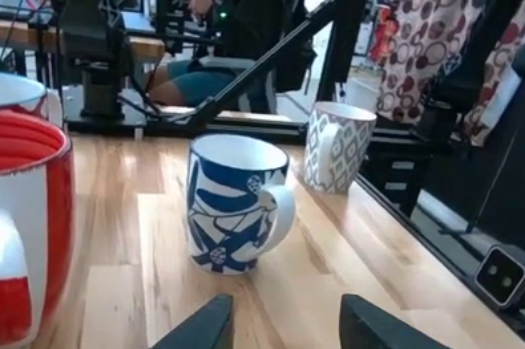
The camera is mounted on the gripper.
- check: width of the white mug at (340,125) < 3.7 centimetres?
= no
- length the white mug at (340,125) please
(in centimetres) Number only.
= 11.7
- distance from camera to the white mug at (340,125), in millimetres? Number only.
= 521
